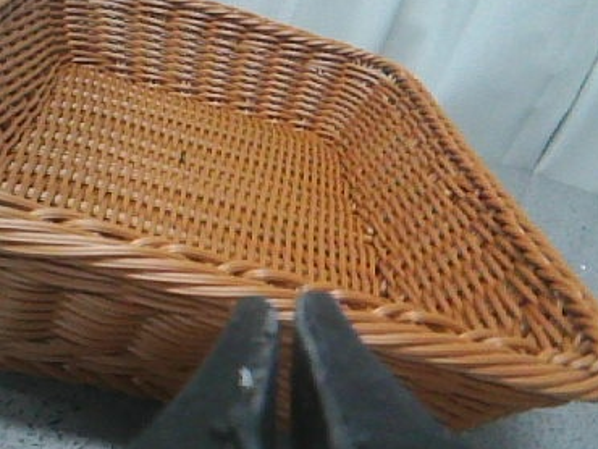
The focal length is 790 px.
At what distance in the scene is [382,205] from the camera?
39.7 cm

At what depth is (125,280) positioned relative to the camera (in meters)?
0.192

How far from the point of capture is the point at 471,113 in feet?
2.124

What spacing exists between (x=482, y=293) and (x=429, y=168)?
0.099 meters

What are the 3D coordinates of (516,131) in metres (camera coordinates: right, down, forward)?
(0.179, -0.077, 0.657)

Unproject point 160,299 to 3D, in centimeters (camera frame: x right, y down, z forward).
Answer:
(-3.4, 1.8, 19.7)

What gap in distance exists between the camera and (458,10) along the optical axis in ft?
2.044

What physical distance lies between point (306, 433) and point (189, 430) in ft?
0.081

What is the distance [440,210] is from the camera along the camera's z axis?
14.05 inches

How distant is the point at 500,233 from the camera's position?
318 mm

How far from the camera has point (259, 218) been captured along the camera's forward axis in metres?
0.361

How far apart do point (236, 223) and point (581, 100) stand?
0.410 m

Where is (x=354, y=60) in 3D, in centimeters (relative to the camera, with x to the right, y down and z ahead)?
(3.5, -10.3, 49.6)

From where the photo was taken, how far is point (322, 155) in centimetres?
46.5

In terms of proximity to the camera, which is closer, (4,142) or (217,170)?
(4,142)

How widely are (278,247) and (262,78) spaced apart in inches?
7.01

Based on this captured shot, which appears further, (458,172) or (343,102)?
(343,102)

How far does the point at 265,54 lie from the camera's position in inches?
19.12

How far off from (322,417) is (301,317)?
22 millimetres

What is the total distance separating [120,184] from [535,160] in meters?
0.435

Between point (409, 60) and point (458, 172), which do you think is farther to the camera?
point (409, 60)

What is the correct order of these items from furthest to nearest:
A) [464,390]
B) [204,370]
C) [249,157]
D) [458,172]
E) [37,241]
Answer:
[249,157], [458,172], [464,390], [37,241], [204,370]

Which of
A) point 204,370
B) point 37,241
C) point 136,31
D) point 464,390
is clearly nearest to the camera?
point 204,370
